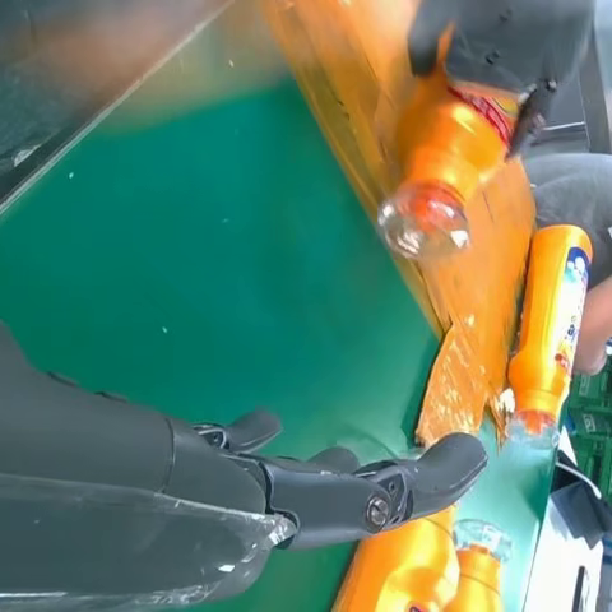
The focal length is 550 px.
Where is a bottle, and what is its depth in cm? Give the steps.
Position in the image: (400, 579)
Edges: (353, 559), (455, 559)
Size in pixels = 455 - 353 = 102 px
Physical size: about 7.2 cm
Depth = focal length * physical size / size in pixels = 550 * 7.2 / 102 = 38.8 cm
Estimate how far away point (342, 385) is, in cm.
39.8
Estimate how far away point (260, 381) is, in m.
0.33
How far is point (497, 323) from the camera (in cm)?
64.4
